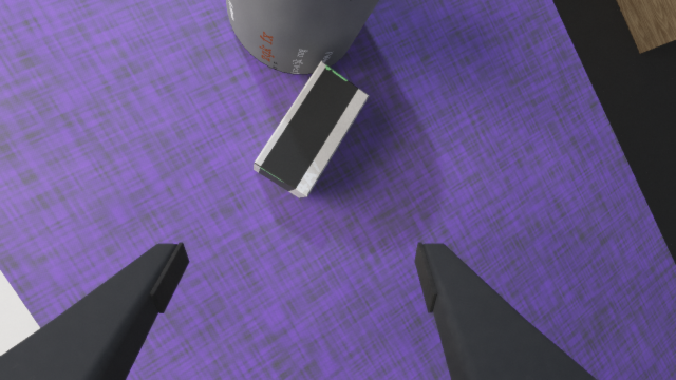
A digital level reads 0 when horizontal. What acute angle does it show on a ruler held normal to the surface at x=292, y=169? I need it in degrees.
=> 90
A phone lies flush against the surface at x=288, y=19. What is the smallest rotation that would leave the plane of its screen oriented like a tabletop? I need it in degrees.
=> 90
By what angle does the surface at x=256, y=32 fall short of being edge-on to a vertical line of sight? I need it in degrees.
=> 0
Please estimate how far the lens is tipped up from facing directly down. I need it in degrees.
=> 15
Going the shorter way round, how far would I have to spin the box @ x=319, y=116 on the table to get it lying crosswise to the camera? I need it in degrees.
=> 58
